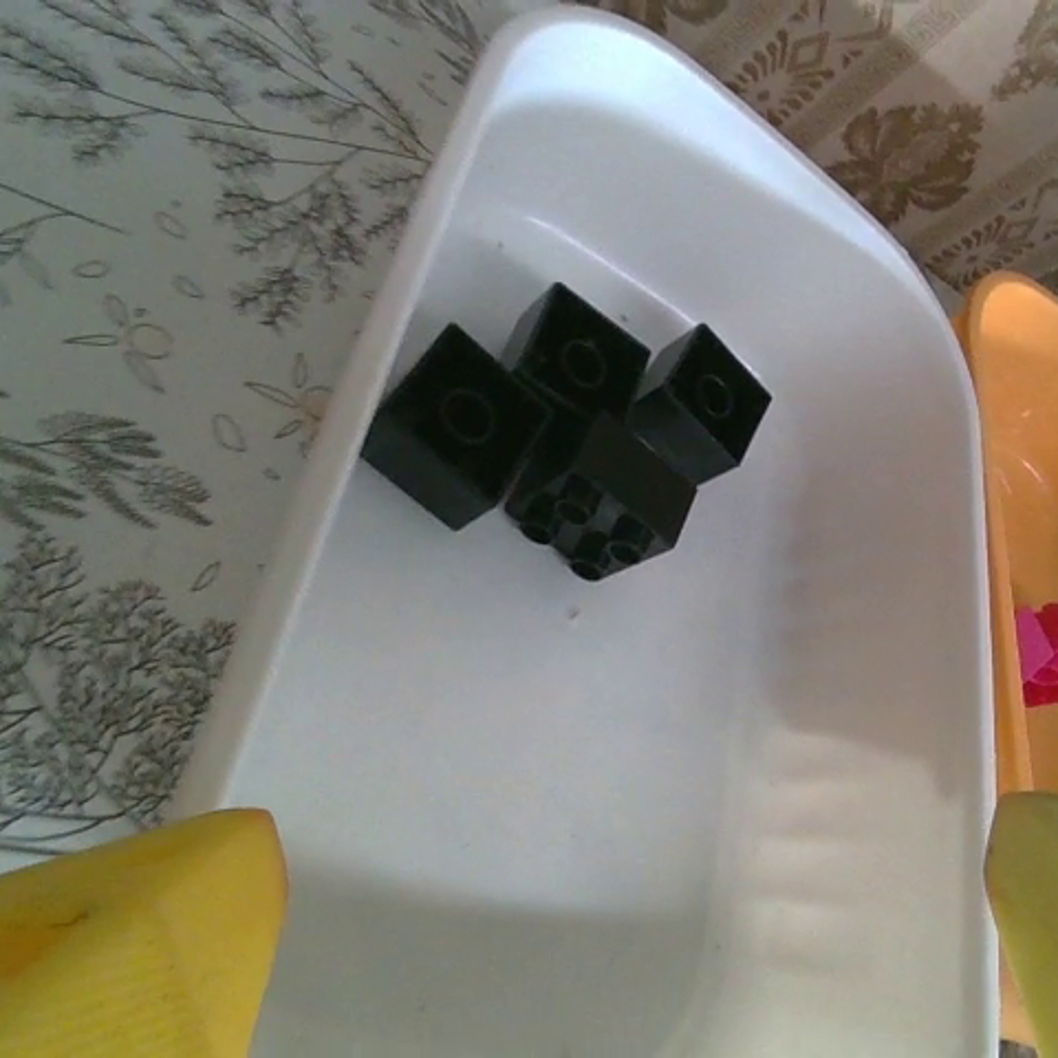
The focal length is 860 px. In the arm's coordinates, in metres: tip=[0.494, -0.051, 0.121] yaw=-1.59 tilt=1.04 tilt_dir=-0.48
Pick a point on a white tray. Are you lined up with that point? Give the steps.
White tray: pixel (832, 728)
Where the gripper would land if lowered vertically: (327, 880)
Error right in the image ≈ 0.124 m
Error up in the image ≈ 0.040 m
Image right, in the arm's axes = (cos(yaw), sin(yaw)) = (cos(-1.59), sin(-1.59)) = (-0.019, -1.000)
Image up, in the arm's axes = (-sin(yaw), cos(yaw)) = (1.000, -0.019)
Move = error right * image right + error up * image up = 0.124 * (-0.019, -1.000) + 0.040 * (1.000, -0.019) = (0.038, -0.125) m
New position = tip + move = (0.494, -0.051) + (0.038, -0.125) = (0.532, -0.176) m
Length of the move = sqrt(0.038^2 + (-0.125)^2) = 0.131 m
Lined up (within 0.02 m)? 0.131 >= 0.02, so no
